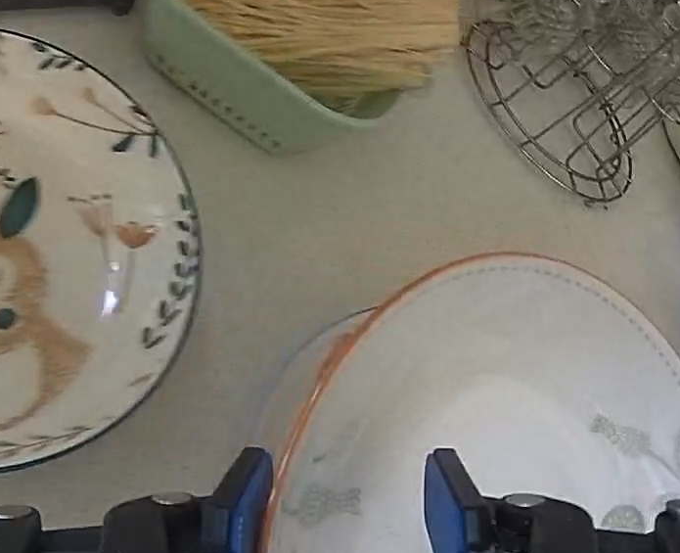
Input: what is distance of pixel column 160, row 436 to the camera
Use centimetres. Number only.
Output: 26.8
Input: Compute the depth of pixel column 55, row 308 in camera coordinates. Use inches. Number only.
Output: 10.3
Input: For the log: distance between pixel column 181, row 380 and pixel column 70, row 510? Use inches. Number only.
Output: 2.7
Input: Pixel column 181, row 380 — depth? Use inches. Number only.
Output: 11.1
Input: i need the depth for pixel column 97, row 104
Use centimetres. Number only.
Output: 29.2
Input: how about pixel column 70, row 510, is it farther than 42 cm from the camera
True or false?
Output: False.
